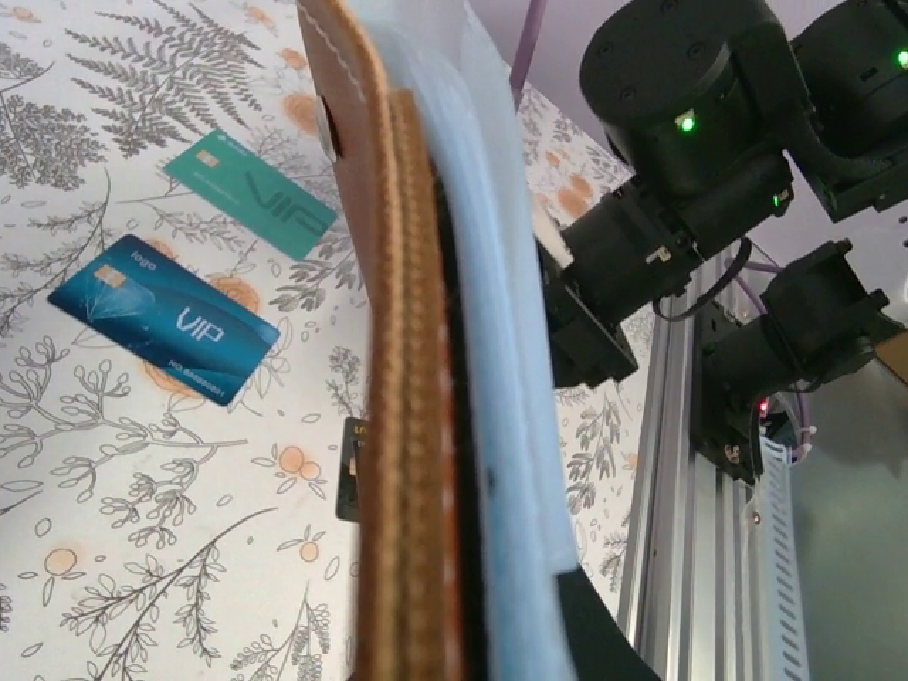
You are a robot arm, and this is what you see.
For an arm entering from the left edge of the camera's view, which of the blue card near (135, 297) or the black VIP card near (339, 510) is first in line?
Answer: the blue card
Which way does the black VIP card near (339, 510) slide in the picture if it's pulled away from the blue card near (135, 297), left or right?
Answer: right
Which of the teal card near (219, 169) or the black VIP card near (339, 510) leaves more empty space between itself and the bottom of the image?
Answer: the teal card
